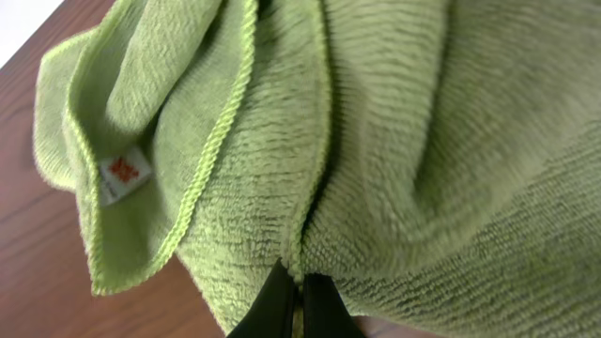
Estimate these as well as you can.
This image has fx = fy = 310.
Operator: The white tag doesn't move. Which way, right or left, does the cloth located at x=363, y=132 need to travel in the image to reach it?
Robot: left
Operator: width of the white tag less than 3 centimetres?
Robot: yes
